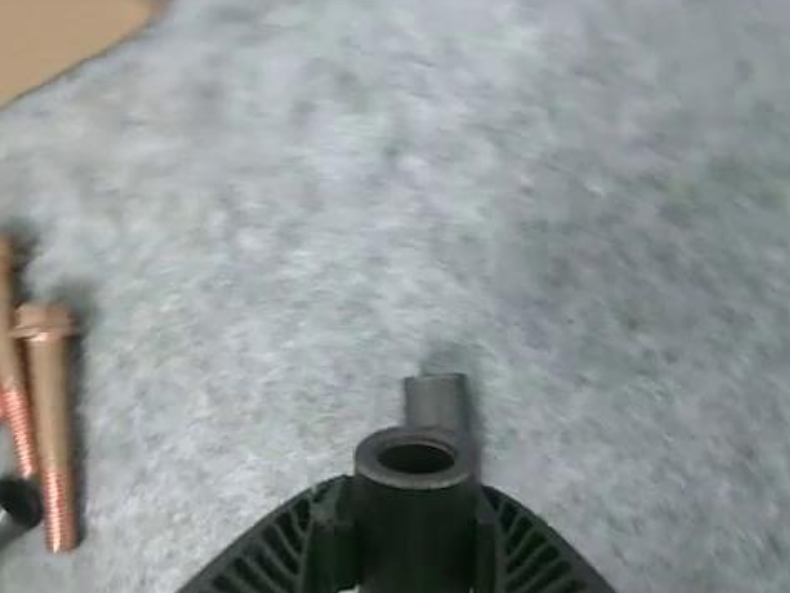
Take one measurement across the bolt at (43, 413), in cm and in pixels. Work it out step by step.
Real size: about 6.9 cm
Edges: (42, 304), (46, 538)
Size in pixels = sqrt((46 - 42)^2 + (538 - 304)^2) = 234 px
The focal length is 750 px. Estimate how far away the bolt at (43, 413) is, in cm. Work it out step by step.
Distance from the camera = focal length * real size / size in pixels = 750 * 6.9 / 234 = 22.1 cm
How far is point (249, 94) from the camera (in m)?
0.225
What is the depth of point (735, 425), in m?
0.198
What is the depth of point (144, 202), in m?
0.230
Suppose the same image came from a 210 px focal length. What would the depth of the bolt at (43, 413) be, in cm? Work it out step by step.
Distance from the camera = focal length * real size / size in pixels = 210 * 6.9 / 234 = 6.2 cm
